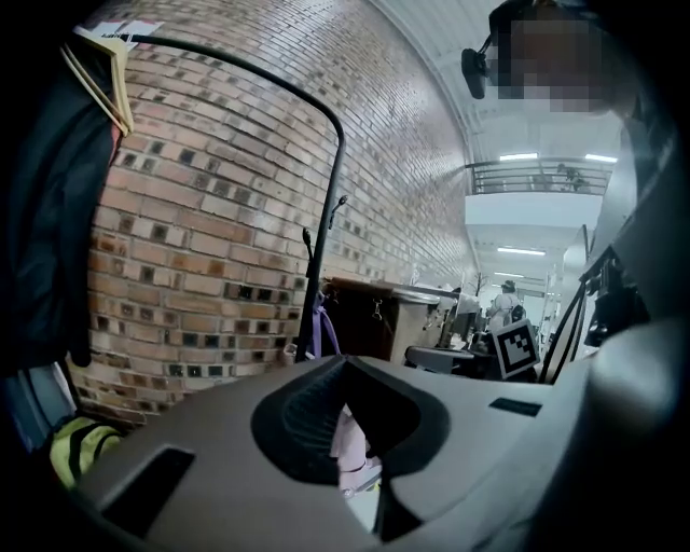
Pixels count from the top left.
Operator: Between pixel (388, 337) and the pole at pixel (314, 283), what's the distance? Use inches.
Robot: 10 in
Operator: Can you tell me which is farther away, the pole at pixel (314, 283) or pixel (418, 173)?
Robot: Pixel (418, 173)
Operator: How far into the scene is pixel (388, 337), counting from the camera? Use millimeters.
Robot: 432 mm
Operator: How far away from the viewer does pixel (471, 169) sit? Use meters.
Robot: 2.87 m
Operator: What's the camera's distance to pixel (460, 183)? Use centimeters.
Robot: 249 cm
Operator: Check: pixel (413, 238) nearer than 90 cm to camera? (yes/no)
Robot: No
